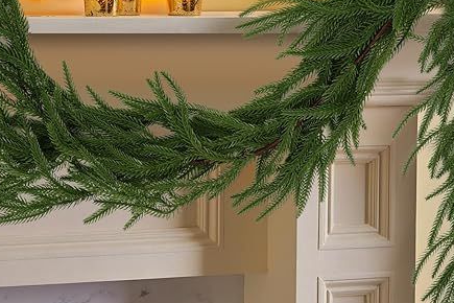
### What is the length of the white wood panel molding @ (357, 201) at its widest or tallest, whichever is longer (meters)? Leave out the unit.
0.14

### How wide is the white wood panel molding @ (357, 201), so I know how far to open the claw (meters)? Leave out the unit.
0.09

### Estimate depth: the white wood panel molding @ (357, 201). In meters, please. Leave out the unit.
2.19

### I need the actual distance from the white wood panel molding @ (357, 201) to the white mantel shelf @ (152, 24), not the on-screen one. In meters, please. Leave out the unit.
0.38

